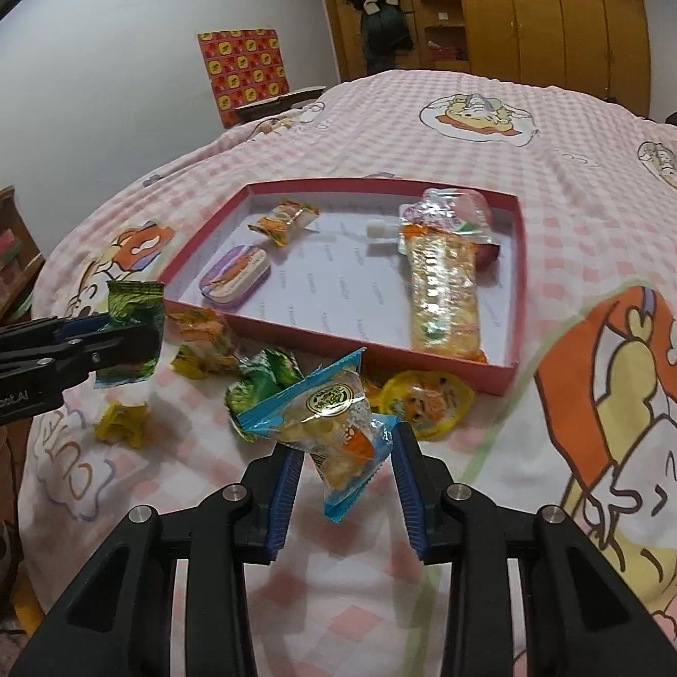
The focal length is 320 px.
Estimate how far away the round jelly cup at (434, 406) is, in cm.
16.8
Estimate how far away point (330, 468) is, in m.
0.11
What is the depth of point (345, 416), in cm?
10.7
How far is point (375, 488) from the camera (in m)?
0.15
